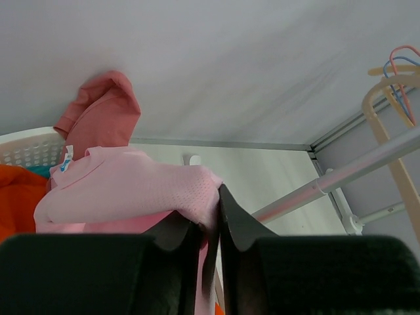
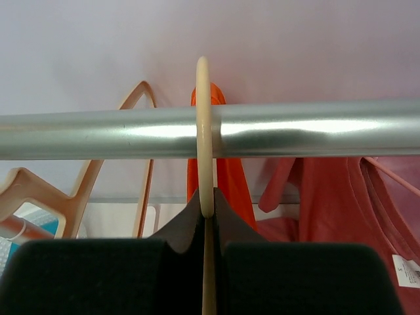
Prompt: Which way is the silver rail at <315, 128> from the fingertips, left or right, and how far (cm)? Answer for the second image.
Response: 4.4 centimeters right

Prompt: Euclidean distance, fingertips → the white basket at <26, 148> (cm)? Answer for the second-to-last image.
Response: 32.6 centimeters

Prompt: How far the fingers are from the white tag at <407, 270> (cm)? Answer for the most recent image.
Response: 20.2 centimeters

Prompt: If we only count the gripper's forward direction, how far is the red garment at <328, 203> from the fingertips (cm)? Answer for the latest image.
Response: 8.5 centimeters

